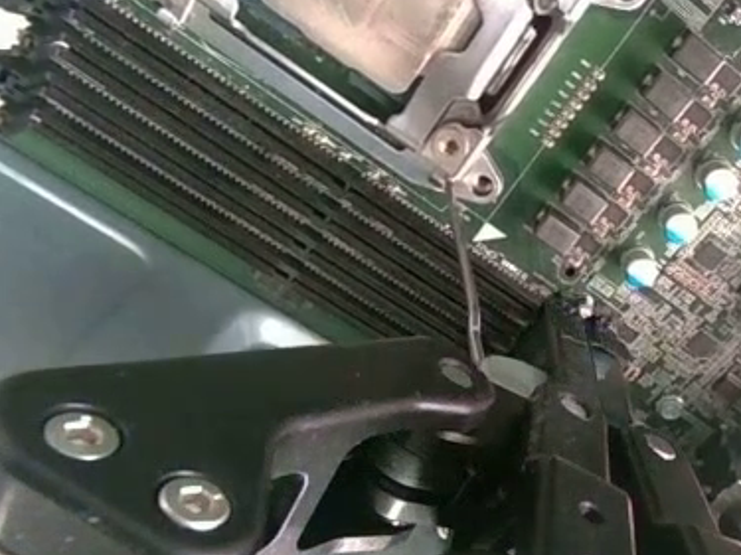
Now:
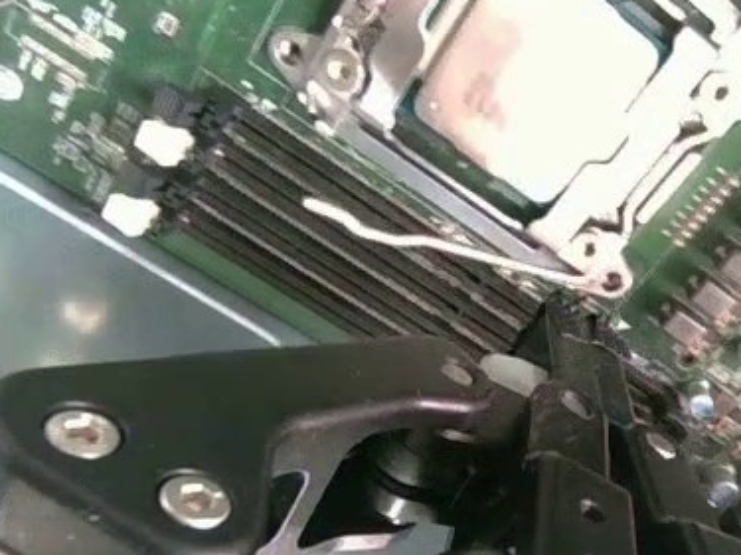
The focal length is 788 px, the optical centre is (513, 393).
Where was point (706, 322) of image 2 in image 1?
[582, 230]
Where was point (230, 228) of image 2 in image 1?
[86, 129]
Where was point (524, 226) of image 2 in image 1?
[383, 122]
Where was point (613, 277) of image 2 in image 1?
[484, 182]
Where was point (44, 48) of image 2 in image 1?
out of view
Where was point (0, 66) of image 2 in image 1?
out of view
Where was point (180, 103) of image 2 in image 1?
out of view
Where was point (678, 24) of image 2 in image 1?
out of view
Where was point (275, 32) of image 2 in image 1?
out of view
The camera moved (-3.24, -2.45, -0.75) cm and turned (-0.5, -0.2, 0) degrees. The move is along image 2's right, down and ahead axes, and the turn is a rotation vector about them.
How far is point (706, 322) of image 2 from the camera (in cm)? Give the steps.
In image 1: (582, 230)
Lens distortion: small
With the camera's turn undone = (582, 230) rotated by (0.5, 0.2, 0) degrees = (585, 223)
Parallax in x = 585 − 706 = -121 px
Pixels from centre = 585 − 513 = 72 px
Depth = (focal length × move right − pixels from centre × move ahead) ÷ parallax = (788 × (-3.24) − 72 × (-0.75)) ÷ (-121) = (-2553.12 − (-54)) ÷ (-121) = -2499.12 ÷ (-121) = 20.7 cm
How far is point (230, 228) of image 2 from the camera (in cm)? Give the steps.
In image 1: (86, 129)
Lens distortion: small
With the camera's turn undone = (86, 129) rotated by (0.5, 0.2, 0) degrees = (88, 122)
Parallax in x = 88 − 230 = -142 px
Pixels from centre = 88 − 513 = -425 px
Depth = (focal length × move right − pixels from centre × move ahead) ÷ parallax = (788 × (-3.24) − (-425) × (-0.75)) ÷ (-142) = (-2553.12 − 318.75) ÷ (-142) = -2871.87 ÷ (-142) = 20.2 cm
